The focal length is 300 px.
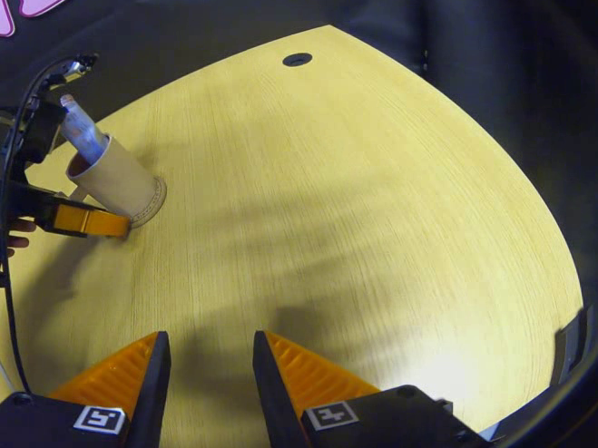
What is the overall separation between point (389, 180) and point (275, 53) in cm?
37.4

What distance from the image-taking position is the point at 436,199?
0.817 feet

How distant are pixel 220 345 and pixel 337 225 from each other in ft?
0.511

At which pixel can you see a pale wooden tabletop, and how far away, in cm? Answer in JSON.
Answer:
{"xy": [348, 221], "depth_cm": 26.1}

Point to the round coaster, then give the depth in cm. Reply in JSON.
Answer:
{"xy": [152, 206], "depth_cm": 32.5}

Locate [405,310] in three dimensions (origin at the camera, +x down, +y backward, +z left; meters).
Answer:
(0.074, -0.210, -0.087)

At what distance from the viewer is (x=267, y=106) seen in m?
0.378

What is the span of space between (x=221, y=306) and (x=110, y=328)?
5.50 inches

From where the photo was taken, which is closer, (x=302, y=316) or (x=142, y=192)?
(x=302, y=316)

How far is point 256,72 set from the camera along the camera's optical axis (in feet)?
1.429

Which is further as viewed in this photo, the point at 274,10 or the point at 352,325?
the point at 274,10

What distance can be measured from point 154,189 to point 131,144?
17.5 cm

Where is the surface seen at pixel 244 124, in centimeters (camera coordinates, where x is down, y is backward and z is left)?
(-15.3, -37.1, 6.8)

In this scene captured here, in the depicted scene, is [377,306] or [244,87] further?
[244,87]

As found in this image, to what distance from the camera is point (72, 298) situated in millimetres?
282

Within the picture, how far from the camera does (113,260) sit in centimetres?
30.1

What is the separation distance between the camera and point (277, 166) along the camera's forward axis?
31.8 centimetres

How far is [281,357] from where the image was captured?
0.125 m

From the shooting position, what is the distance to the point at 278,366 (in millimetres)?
116
